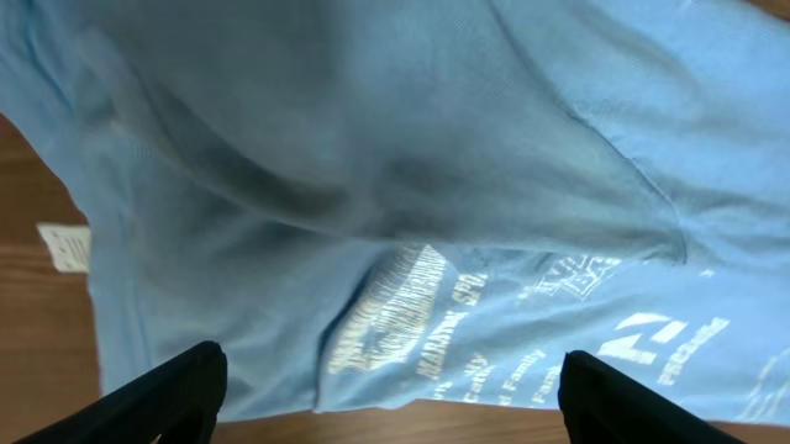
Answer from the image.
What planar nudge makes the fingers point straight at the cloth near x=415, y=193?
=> 0.3 inches right, 0.4 inches up
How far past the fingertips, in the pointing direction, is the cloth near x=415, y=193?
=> 3.4 inches
